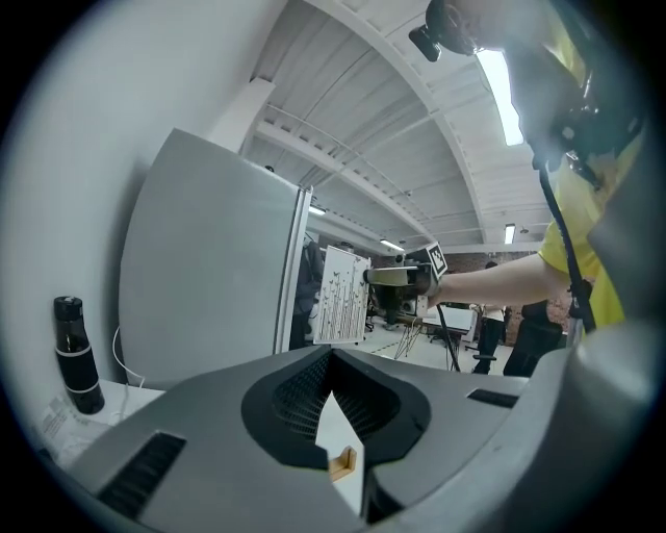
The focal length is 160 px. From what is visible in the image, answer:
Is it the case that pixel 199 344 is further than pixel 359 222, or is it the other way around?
pixel 359 222

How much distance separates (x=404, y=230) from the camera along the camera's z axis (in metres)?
4.205

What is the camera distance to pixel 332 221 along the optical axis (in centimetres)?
399.5

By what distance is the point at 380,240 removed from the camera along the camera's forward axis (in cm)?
438.2

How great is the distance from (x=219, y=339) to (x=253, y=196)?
0.468m

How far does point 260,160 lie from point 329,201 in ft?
5.399

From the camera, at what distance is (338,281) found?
236 millimetres

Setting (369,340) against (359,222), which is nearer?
(369,340)

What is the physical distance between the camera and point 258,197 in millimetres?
475

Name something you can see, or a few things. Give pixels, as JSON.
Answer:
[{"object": "holder", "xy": [342, 460]}]

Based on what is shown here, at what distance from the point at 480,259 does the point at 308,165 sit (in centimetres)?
481.3

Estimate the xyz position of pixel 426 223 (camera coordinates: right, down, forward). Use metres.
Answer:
(2.356, -1.112, 3.587)

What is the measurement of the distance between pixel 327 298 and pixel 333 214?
3954 mm

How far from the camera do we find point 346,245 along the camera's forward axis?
13.792 ft

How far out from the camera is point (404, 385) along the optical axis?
5.0 cm

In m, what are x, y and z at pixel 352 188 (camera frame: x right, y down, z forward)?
(0.356, -1.476, 2.779)

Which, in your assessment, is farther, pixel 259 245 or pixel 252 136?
pixel 252 136

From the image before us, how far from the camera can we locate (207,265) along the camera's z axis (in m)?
0.372
